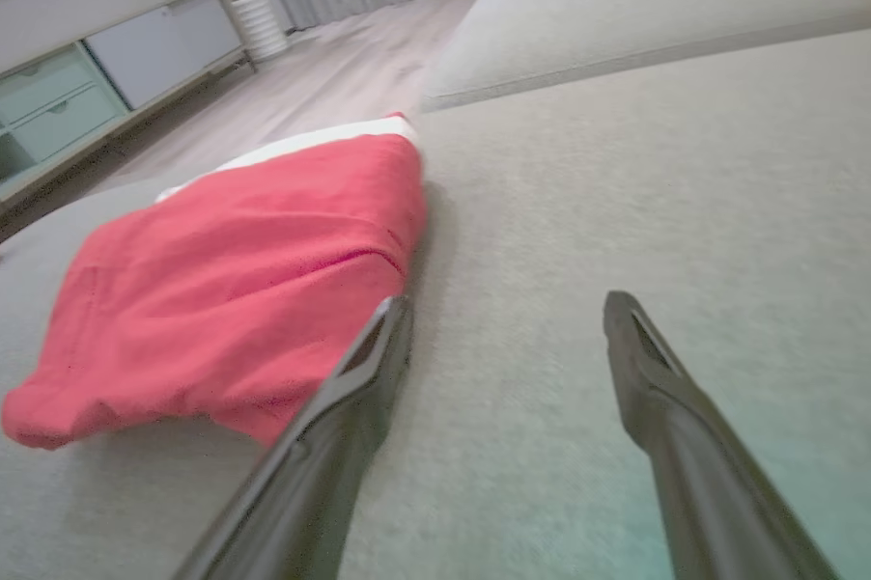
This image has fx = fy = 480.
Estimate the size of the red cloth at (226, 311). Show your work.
Actual size ≈ 16.0 cm
Endpoints: (38, 362), (408, 264)
Apparent size = √((408 - 38)² + (362 - 264)²) = 383 px
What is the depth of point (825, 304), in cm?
15.6
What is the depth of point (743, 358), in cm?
14.9
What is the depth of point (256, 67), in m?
2.928
